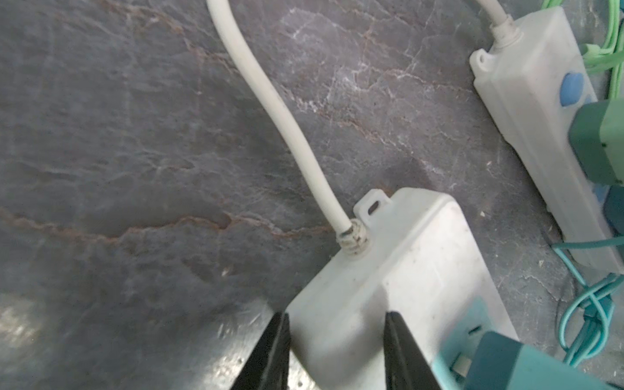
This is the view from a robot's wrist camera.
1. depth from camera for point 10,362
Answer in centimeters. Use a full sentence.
Point 10,362 lies at roughly 8.6 centimeters from the camera.
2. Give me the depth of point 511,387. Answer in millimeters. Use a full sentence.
Point 511,387 lies at roughly 92 millimeters from the camera.
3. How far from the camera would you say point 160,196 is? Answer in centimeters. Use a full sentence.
Along the camera's viewing axis, point 160,196 is 9.5 centimeters out.
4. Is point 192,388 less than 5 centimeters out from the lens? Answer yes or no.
No.
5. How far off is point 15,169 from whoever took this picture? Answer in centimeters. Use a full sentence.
The z-distance from the camera to point 15,169 is 8.1 centimeters.
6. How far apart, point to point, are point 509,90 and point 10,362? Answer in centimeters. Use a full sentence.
Point 10,362 lies at a distance from point 509,90 of about 20.7 centimeters.
